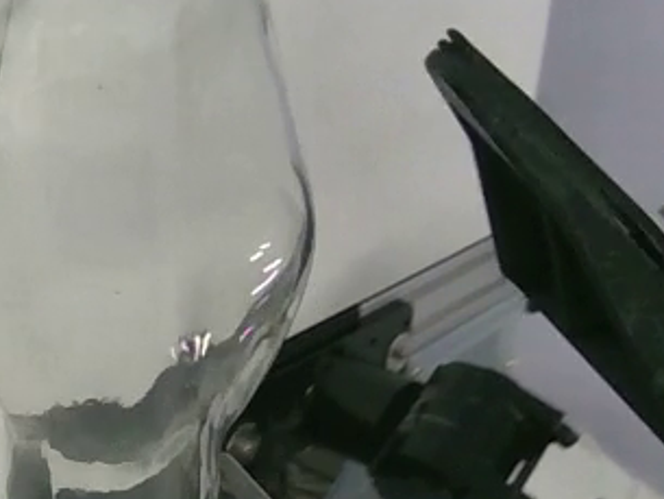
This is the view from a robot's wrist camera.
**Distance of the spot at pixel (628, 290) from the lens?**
Around 19.9 cm.

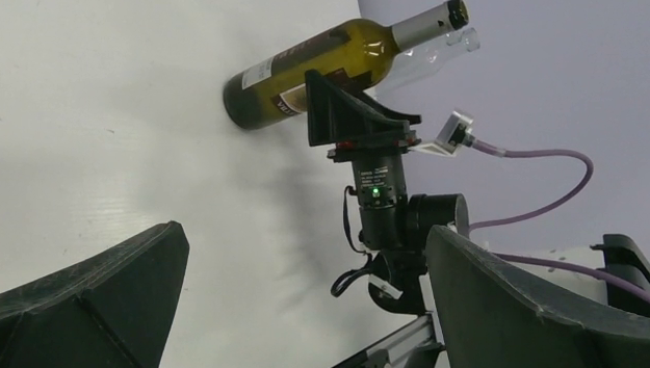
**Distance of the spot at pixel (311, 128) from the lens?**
Around 46.9 cm.

